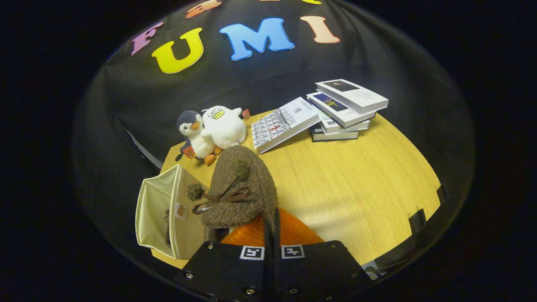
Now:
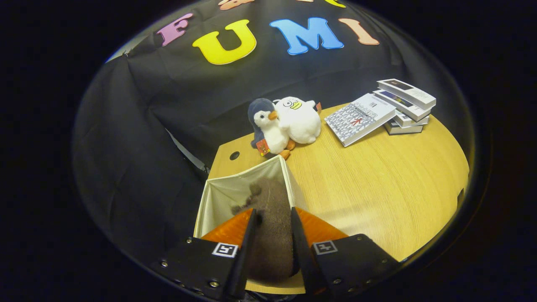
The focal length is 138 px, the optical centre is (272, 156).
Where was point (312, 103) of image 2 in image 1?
[238, 110]
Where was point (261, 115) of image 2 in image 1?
[185, 127]
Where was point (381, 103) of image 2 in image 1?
[306, 108]
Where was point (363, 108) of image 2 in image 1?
[286, 114]
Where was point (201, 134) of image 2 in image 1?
[157, 136]
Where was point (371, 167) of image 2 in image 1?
[279, 175]
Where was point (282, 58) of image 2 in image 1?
[226, 64]
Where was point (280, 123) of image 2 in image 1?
[202, 131]
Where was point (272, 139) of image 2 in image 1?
[197, 145]
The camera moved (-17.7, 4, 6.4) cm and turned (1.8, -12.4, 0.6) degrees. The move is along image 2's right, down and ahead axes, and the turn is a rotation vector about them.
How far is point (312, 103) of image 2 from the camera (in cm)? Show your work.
Same point in image 1: (238, 110)
Lens distortion: too large to triangulate
Depth by eye ≈ 47.4 cm
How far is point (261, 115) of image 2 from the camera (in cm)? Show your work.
Same point in image 1: (185, 127)
Lens distortion: too large to triangulate
Depth by eye ≈ 39.5 cm
